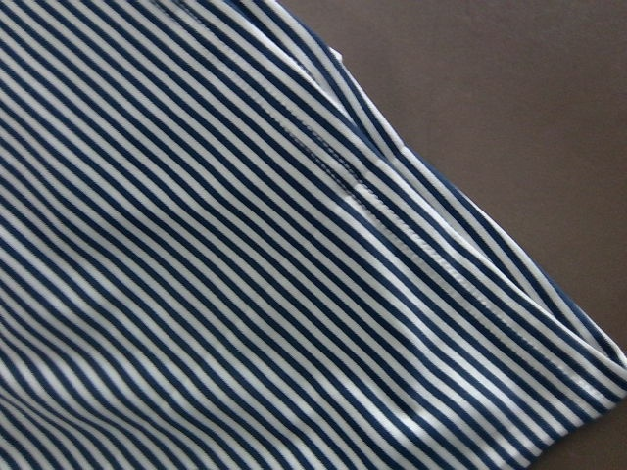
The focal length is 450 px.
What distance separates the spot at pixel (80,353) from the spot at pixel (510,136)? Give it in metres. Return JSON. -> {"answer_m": 0.200}
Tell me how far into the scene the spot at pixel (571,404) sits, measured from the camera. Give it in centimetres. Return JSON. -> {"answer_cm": 17.9}
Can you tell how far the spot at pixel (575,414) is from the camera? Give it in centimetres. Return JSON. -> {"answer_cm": 17.8}
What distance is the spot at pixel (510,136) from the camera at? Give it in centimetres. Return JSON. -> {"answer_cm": 18.4}
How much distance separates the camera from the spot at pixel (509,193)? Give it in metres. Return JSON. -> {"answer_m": 0.183}
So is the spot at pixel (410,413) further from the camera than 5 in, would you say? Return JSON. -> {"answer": true}
